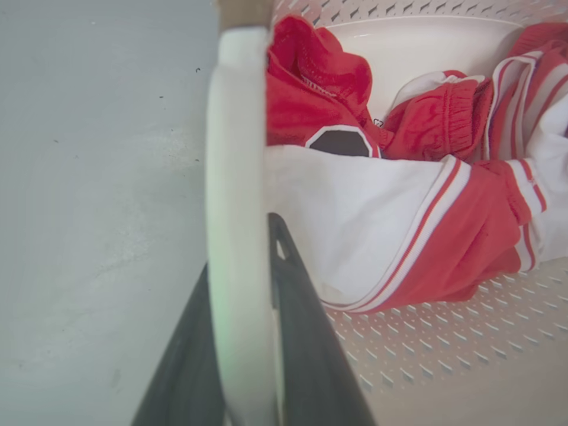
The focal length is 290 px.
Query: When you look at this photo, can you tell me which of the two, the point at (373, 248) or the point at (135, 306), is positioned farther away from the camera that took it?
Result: the point at (135, 306)
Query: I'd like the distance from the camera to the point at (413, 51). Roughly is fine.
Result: 23 centimeters
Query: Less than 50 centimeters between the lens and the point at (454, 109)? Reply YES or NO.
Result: YES
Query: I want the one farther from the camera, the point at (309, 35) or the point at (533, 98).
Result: the point at (533, 98)
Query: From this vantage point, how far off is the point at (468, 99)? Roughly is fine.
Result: 21 centimeters
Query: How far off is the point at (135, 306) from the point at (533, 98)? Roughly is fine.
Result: 33 centimeters
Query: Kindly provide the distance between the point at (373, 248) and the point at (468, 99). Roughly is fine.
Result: 13 centimeters
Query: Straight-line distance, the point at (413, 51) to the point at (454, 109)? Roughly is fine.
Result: 6 centimeters
